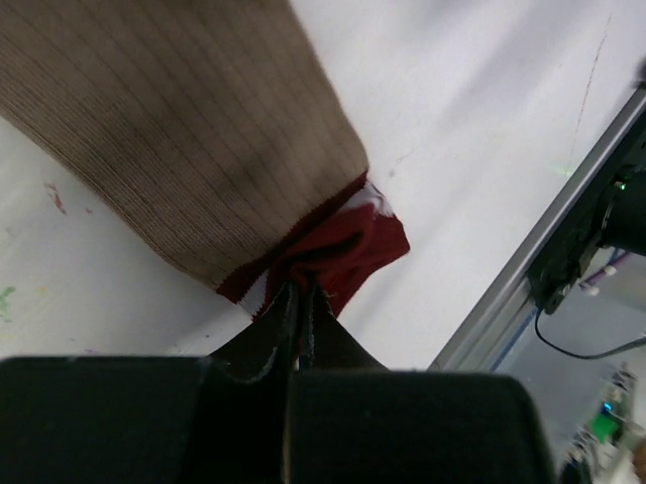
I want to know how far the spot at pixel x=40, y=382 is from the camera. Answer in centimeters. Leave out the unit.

3.2

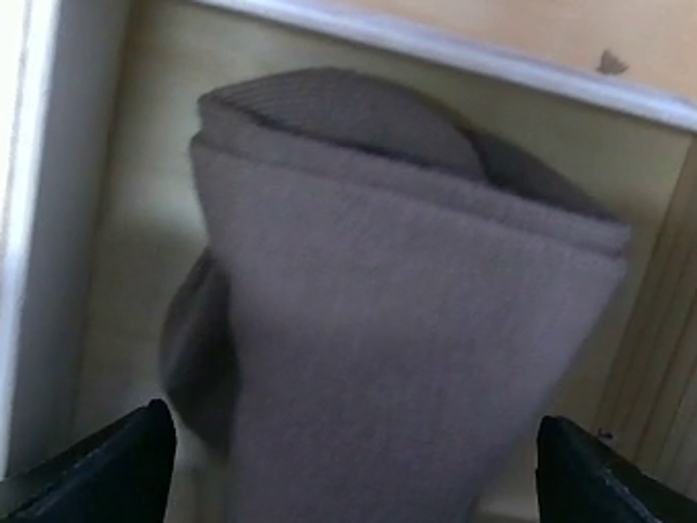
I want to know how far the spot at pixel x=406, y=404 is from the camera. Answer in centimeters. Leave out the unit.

11.0

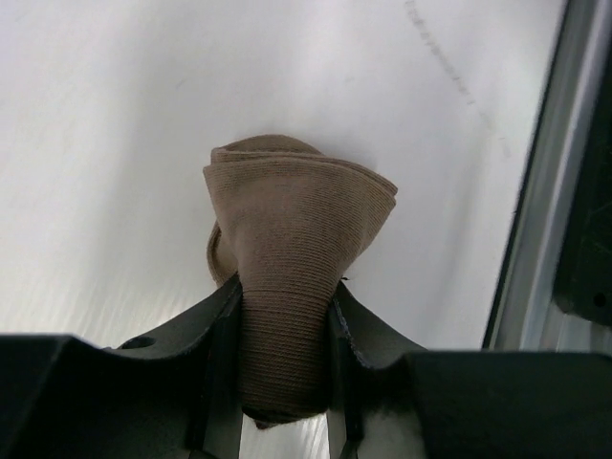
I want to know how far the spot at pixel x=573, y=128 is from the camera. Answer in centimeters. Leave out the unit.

17.6

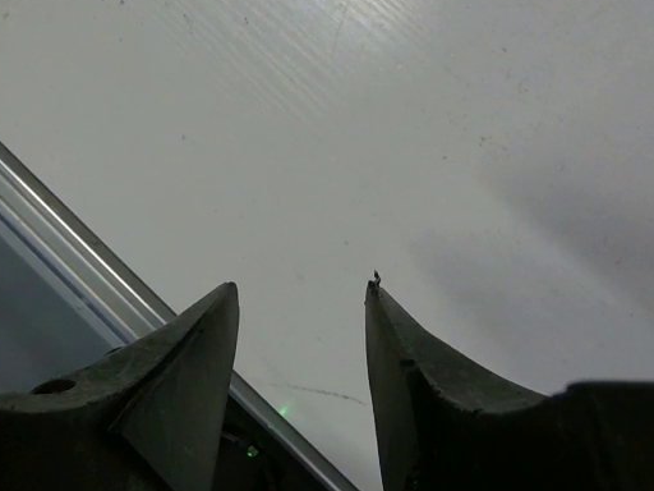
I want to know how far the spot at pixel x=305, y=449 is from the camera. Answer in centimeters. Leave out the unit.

36.6

